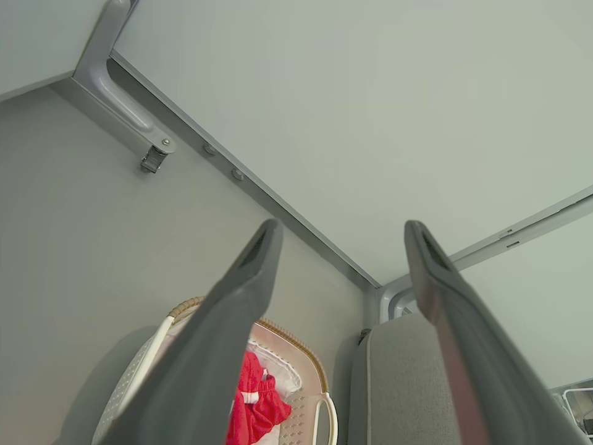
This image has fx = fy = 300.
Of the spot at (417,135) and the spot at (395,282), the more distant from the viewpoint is the spot at (395,282).
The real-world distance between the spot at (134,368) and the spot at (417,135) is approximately 63.4 centimetres.
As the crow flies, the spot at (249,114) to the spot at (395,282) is 64.7 centimetres.
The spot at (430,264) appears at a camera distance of 7.9 centimetres.
